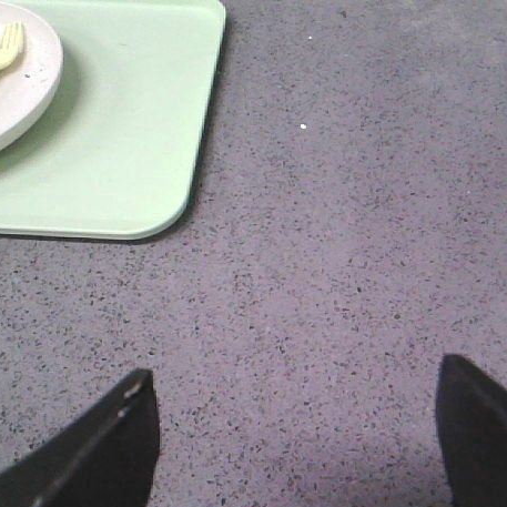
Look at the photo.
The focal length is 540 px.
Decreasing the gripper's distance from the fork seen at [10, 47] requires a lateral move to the left.
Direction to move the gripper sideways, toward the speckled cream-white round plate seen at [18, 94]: left.
